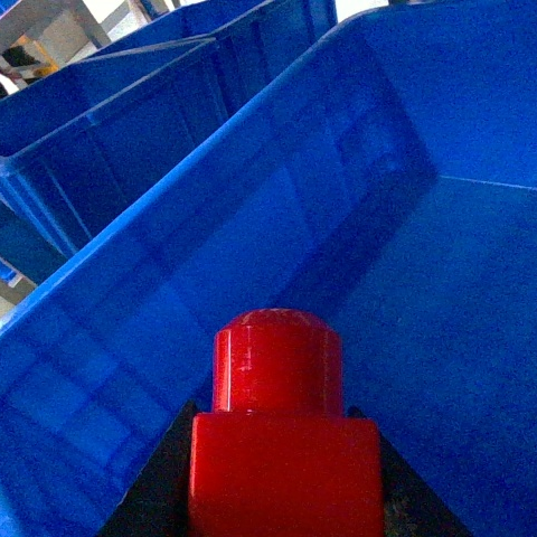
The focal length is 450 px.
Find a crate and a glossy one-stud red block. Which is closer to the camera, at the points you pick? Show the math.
Crate: pixel (391, 195), depth ≈ 41.0 cm
Glossy one-stud red block: pixel (283, 467), depth ≈ 7.2 cm
Depths: 7.2 < 41.0
Closer: glossy one-stud red block
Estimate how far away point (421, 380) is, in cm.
30.4
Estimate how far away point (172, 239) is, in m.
0.31
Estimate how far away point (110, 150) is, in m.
0.56
